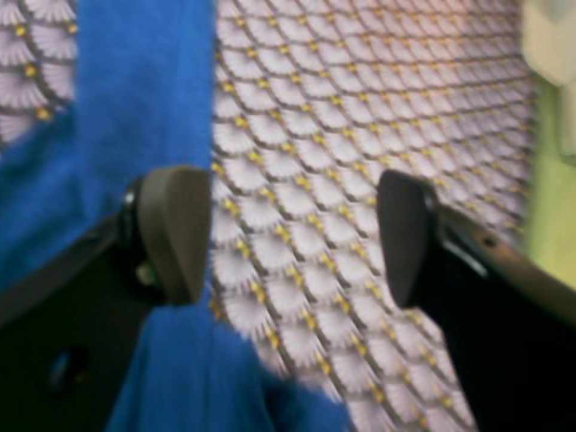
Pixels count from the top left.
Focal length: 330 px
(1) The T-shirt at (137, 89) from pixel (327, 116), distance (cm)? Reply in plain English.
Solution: About 13.6 centimetres, straight-line.
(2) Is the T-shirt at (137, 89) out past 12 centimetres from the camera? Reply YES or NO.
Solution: YES
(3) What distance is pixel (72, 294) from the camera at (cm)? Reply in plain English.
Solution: Estimated at 6.5 centimetres.
